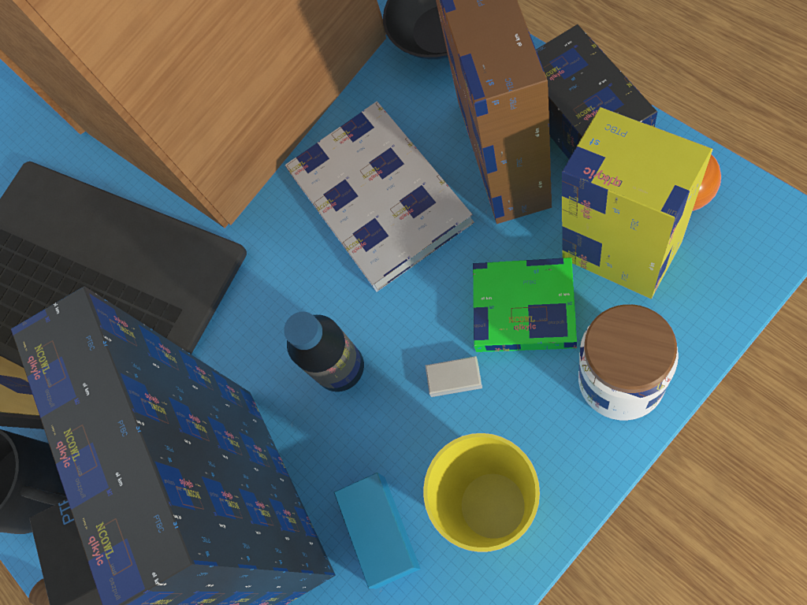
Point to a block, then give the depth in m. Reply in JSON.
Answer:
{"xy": [453, 376], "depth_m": 0.714}

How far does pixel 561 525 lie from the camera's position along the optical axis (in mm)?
664

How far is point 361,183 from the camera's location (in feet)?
2.63

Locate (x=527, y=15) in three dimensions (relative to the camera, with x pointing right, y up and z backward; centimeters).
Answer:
(27.7, 64.0, -171.1)

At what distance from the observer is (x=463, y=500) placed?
0.68 metres

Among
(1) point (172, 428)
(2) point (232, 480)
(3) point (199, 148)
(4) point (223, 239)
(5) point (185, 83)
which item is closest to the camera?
(1) point (172, 428)

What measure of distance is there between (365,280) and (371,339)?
6.3cm

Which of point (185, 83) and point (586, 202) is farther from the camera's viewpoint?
point (185, 83)

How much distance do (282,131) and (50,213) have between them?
29.1 cm

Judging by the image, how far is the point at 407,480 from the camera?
0.70 m

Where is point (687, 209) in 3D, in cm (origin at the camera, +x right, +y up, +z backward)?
(23.0, 7.6, -62.1)

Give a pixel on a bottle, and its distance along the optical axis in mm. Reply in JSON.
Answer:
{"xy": [323, 350], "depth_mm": 661}

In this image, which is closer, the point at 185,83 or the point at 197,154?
the point at 185,83

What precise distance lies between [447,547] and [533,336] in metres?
0.20

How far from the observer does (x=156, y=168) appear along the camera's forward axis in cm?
77.9

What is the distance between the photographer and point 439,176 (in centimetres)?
78.7

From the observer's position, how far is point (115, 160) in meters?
0.90

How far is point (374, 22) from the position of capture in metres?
0.85

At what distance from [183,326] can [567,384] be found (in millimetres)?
391
